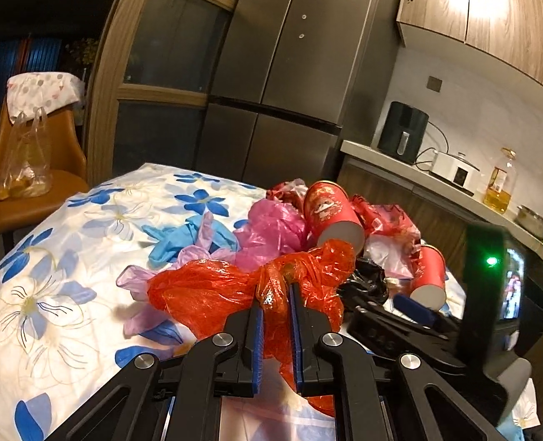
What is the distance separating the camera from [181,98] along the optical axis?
1119mm

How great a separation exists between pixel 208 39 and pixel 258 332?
4.836 ft

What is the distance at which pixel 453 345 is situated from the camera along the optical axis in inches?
4.12

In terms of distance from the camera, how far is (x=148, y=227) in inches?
10.69

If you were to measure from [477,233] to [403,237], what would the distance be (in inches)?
7.86

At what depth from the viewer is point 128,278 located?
0.159 metres

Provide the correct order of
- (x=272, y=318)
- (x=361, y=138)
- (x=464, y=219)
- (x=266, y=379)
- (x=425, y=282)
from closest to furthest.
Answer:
(x=272, y=318) < (x=266, y=379) < (x=425, y=282) < (x=464, y=219) < (x=361, y=138)

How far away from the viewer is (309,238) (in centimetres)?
27.1

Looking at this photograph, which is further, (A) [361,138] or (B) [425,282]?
(A) [361,138]

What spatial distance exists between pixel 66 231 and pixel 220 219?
23.0cm

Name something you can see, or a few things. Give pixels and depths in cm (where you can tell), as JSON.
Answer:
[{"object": "bin", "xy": [536, 318]}, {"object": "red bag", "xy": [213, 289], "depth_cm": 13.1}]

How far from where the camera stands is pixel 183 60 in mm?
1054

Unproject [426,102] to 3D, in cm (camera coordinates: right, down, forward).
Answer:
(92.2, -71.8, 119.4)

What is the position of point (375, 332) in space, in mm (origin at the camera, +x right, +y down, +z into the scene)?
(64, 69, 138)

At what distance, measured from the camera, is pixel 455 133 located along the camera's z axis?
113.7 cm

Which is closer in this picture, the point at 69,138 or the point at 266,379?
the point at 266,379

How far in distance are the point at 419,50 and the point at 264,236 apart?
5.345 ft

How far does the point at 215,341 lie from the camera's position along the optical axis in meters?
0.075
